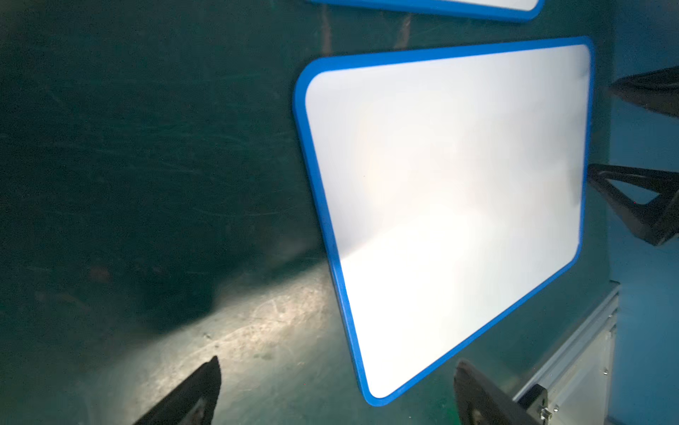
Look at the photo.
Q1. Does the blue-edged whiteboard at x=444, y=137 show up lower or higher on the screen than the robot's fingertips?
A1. The blue-edged whiteboard at x=444, y=137 is higher in the frame.

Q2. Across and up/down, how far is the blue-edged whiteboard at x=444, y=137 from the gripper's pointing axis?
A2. You'd move 7.6 cm right and 6.4 cm up.

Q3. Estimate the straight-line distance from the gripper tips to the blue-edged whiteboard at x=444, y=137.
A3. About 14.9 cm straight-line.

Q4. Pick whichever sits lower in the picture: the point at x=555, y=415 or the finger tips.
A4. In the picture, the point at x=555, y=415 appears lower than the finger tips.

